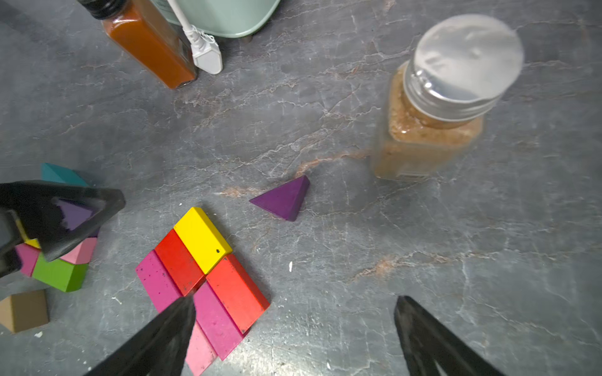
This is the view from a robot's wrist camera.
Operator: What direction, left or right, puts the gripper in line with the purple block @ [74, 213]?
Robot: Left
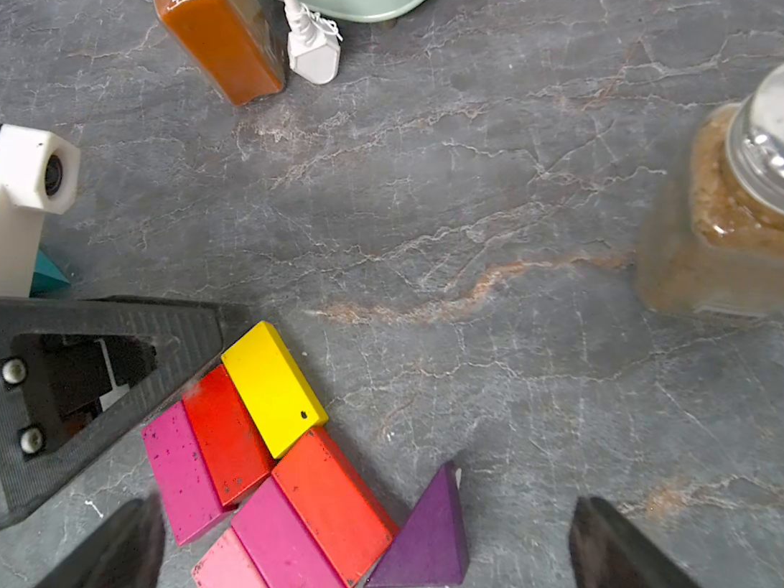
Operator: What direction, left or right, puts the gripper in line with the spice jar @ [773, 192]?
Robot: Right
